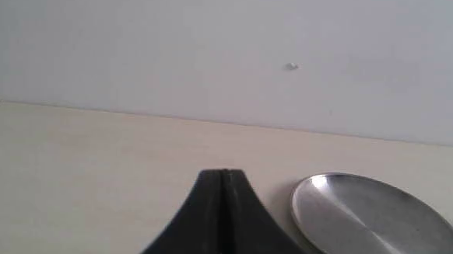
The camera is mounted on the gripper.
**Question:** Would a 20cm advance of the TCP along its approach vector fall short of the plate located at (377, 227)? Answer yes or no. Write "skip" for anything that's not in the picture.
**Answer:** yes

